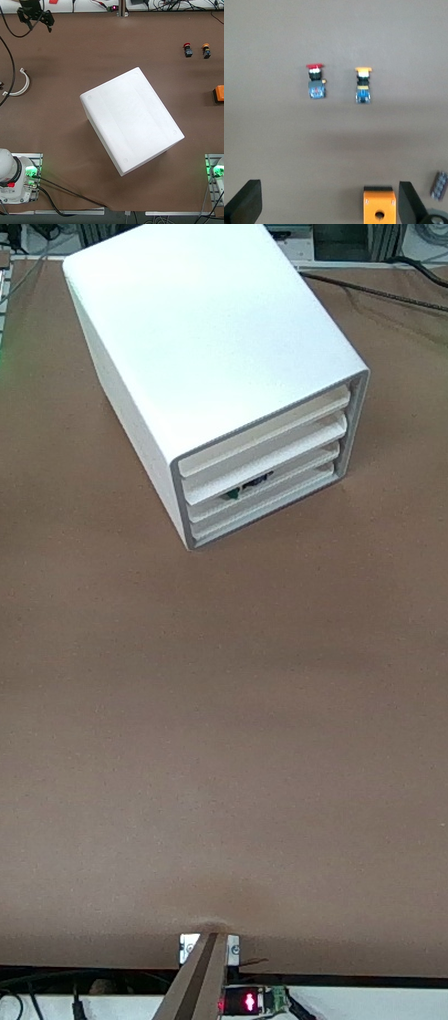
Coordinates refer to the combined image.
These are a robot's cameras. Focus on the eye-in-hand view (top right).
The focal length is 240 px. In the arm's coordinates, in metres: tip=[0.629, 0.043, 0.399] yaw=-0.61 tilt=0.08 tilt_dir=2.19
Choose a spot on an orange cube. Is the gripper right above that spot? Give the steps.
Orange cube: at (379, 210)
Spot straight below the gripper: (354, 111)
Offset right in the image ≈ 0.058 m
Offset up in the image ≈ -0.218 m
Image right, in the arm's axes = (cos(yaw), sin(yaw)) = (cos(-0.61), sin(-0.61)) = (0.820, -0.573)
Image up, in the arm's axes = (-sin(yaw), cos(yaw)) = (0.573, 0.820)
Move = offset right * image right + offset up * image up = 0.058 * (0.820, -0.573) + (-0.218) * (0.573, 0.820) = (-0.077, -0.212) m
Target = tip + move = (0.629, 0.043) + (-0.077, -0.212) = (0.552, -0.169) m
Distance to move = sqrt((-0.077)^2 + (-0.212)^2) = 0.226 m
Lined up (within 0.02 m)? 0.226 >= 0.02, so no
